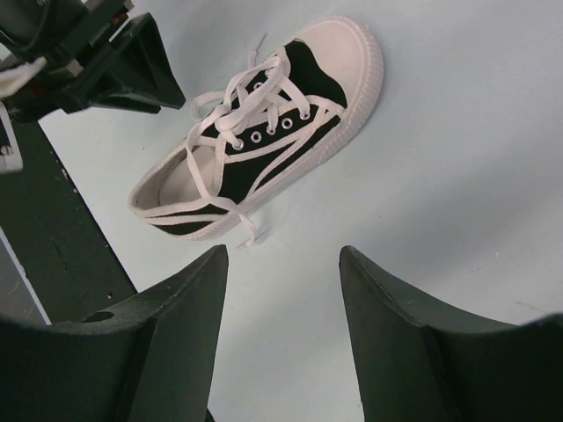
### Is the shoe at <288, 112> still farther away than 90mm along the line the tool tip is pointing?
Yep

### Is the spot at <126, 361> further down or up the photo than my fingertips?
Down

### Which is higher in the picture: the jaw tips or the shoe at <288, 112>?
The shoe at <288, 112>

